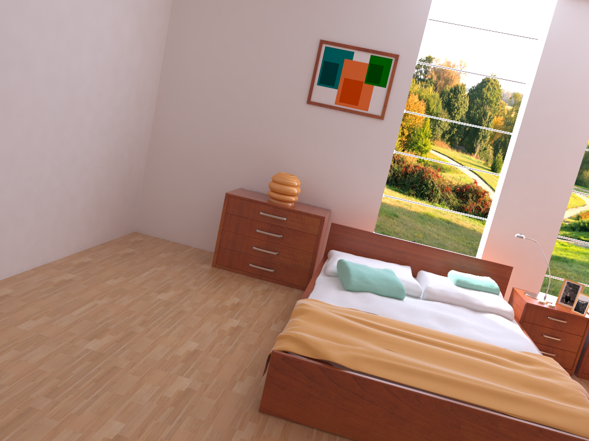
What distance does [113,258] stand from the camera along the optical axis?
3.82 meters

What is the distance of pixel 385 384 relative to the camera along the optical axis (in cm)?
214

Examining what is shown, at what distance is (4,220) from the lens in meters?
2.93

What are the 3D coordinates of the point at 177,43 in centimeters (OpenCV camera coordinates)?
(-99, -151, 433)

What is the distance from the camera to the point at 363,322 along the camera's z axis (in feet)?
8.77

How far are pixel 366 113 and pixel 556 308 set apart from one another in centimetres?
201

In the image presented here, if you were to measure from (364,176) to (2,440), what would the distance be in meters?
3.14

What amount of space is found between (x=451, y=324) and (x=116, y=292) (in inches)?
81.6

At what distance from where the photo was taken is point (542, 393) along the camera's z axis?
2.31m

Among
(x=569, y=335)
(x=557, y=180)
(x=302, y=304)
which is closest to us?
(x=302, y=304)

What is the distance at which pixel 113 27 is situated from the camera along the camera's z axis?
354cm

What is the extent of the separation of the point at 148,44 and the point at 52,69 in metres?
1.19

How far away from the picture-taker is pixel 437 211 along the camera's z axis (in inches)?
244

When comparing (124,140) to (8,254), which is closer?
(8,254)

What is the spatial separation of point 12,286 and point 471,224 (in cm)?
494

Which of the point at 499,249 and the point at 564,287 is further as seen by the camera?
the point at 499,249

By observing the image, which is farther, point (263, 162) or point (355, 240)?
point (263, 162)

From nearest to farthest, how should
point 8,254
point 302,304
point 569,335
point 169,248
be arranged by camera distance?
point 302,304
point 8,254
point 569,335
point 169,248

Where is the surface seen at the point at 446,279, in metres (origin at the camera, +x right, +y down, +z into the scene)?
(1.12, 0.44, 3.75)

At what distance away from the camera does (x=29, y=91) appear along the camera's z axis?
288cm

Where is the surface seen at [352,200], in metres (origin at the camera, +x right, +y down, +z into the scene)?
(0.48, -0.17, 4.27)

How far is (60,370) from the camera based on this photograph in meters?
2.25

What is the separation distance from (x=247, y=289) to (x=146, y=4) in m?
2.30
